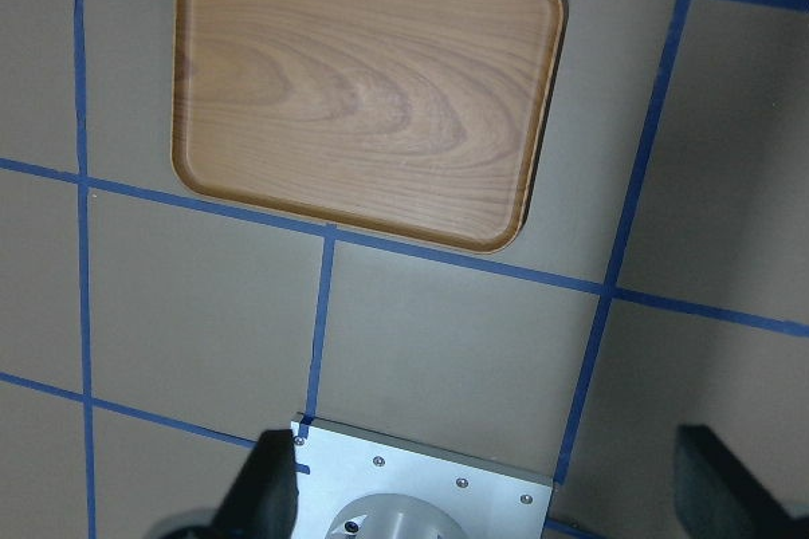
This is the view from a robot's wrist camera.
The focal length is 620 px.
Q1. Camera view: the tray @ (362, 86) left or right of the gripper?
A1. Left

Q2. how far till the fingertips are even with the tray @ (362, 86)
A2. About 35.3cm

Q3. Per the end effector's camera, does it need to go up or down to point at the tray @ (362, 86)?
A3. Up

